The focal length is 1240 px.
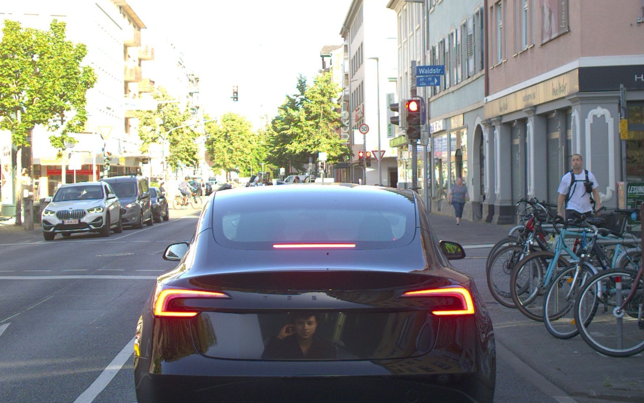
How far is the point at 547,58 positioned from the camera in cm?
3221

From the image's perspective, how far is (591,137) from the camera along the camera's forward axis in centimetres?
2736

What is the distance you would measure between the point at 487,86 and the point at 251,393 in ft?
122

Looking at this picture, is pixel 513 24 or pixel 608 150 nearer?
pixel 608 150

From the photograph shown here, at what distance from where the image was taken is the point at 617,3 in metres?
27.1

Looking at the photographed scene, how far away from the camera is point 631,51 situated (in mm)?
27017

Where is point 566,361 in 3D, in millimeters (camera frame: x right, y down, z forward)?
(1977, 1285, 10093)

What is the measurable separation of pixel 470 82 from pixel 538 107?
13.4 metres

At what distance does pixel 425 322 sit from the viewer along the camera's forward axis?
5814 mm

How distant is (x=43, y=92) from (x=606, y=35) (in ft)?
75.4

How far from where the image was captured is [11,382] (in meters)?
9.29

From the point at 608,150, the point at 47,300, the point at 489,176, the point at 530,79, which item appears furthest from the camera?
the point at 489,176

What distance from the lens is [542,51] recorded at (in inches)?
1290

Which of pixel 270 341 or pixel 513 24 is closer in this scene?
pixel 270 341

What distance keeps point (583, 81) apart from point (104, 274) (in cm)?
1297

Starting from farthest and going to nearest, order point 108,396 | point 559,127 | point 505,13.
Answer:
point 505,13 > point 559,127 > point 108,396

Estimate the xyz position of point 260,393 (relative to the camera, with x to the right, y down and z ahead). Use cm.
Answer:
(-28, 87, 567)

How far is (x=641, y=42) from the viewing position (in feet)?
88.4

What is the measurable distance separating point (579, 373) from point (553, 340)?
5.76ft

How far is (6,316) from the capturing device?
1375 centimetres

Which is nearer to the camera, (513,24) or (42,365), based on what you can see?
(42,365)

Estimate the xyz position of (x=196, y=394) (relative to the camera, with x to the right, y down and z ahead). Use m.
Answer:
(-0.57, 0.87, 5.68)

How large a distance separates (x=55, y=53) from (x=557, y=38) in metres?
20.7
